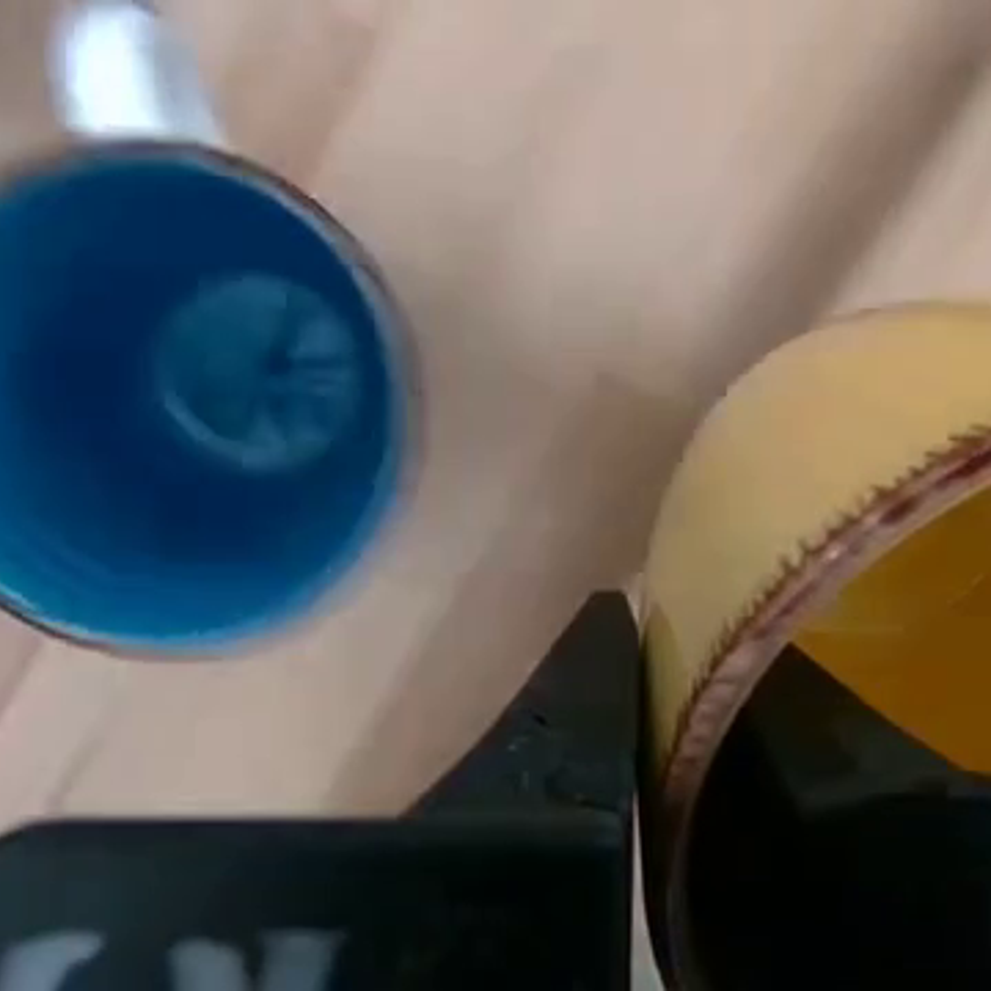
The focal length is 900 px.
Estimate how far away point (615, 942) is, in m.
0.042
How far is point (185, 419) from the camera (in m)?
0.237
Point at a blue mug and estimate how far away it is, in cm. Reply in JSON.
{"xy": [150, 373], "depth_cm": 22.7}
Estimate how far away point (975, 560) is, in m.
0.155
